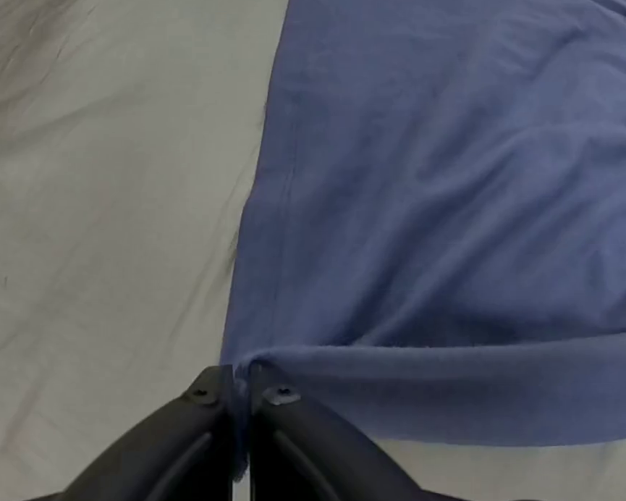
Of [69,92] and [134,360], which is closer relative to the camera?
[134,360]

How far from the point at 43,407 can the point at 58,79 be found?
20.9 cm

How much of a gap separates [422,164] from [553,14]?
0.260 metres

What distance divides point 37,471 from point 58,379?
0.143 ft

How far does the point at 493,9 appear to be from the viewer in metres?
0.293

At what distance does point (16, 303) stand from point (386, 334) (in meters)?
0.172

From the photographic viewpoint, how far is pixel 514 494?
0.159 meters

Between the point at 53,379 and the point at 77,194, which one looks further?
the point at 77,194

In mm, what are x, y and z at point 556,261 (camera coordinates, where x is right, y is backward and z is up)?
(127, -195, -9)

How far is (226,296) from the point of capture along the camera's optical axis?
0.579ft

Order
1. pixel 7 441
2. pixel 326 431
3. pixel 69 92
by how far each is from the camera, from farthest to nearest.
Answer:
pixel 69 92 > pixel 7 441 > pixel 326 431

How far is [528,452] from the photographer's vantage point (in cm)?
16.9

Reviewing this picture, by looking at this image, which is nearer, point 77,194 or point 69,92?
point 77,194

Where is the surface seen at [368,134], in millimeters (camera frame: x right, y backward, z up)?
(32, -220, 63)

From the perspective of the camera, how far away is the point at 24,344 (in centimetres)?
15.5

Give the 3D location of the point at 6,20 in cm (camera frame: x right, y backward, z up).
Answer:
(-26.0, -24.8, 19.6)

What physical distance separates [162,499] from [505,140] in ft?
0.786

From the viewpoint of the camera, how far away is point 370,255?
0.610 feet

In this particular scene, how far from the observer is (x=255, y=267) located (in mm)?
183

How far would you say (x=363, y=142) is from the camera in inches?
8.55

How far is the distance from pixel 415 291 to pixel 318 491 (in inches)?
4.90

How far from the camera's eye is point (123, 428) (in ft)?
0.484

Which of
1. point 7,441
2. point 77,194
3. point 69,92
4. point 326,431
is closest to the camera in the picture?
point 326,431
